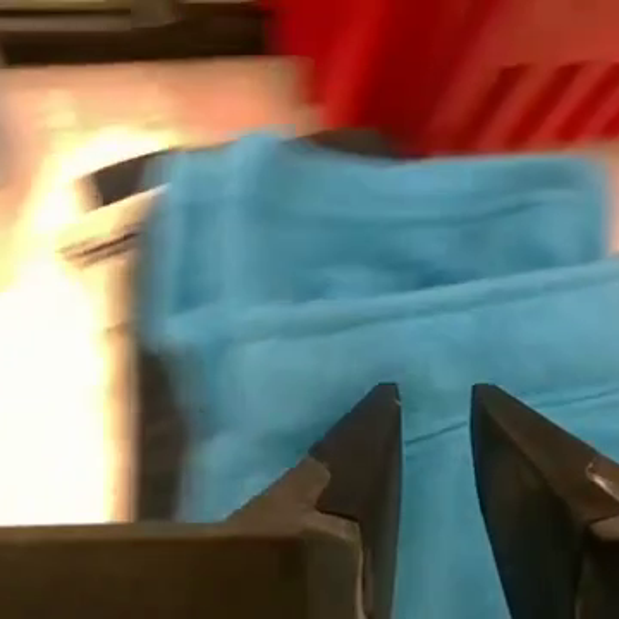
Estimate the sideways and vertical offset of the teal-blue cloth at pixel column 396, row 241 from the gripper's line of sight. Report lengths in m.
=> 0.007m left and 0.023m up in the gripper's frame.
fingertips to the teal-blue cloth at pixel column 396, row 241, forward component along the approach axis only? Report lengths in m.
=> The teal-blue cloth at pixel column 396, row 241 is 0.048m ahead.
